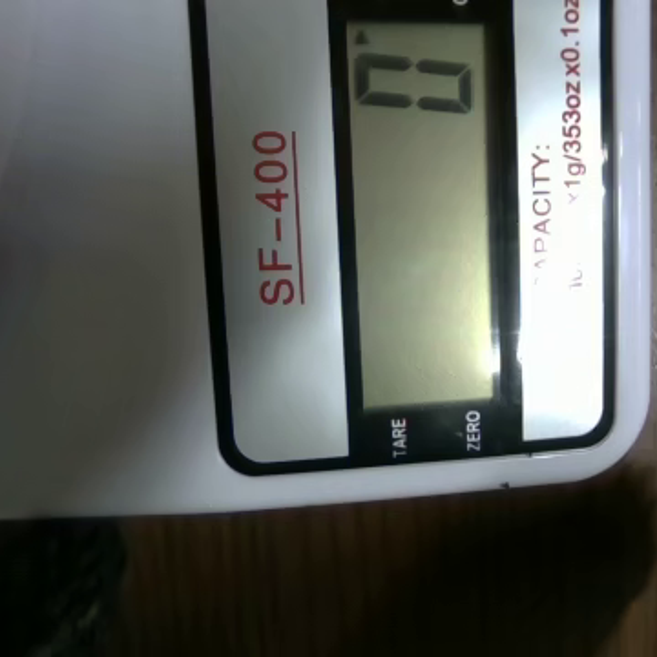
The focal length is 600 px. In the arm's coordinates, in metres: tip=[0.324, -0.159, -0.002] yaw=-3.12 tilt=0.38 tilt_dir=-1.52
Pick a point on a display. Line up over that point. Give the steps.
Display: pixel (429, 218)
Spot straight below the gripper: (400, 518)
Gap right in the picture: about 0.004 m
Gap up in the picture: about 0.050 m
Picture right, in the arm's axes = (cos(yaw), sin(yaw)) = (cos(-3.12), sin(-3.12)) = (-1.000, -0.022)
Picture up, in the arm's axes = (-sin(yaw), cos(yaw)) = (0.022, -1.000)
Move = gap right * picture right + gap up * picture up = 0.004 * (-1.000, -0.022) + 0.050 * (0.022, -1.000) = (-0.003, -0.050) m
Target = tip + move = (0.324, -0.159) + (-0.003, -0.050) = (0.321, -0.209) m
Distance to move = sqrt((-0.003)^2 + (-0.050)^2) = 0.050 m
Lined up already (within 0.02 m)? 0.050 >= 0.02, so no
